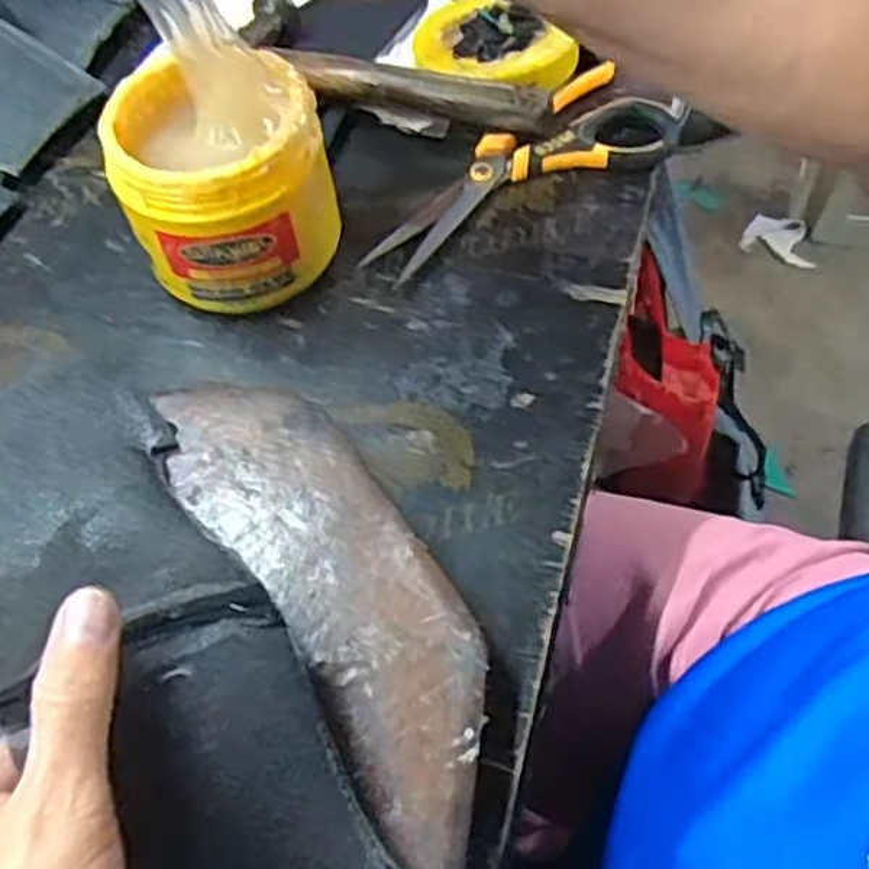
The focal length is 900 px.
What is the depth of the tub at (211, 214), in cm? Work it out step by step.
Edges: (253, 51), (253, 312)
Physical span ≈ 12.3 cm
Span in pixels = 312 − 51 = 261 px
Distance = focal length × physical span ÷ span in pixels = 900 × 12.3 ÷ 261 = 42.4 cm
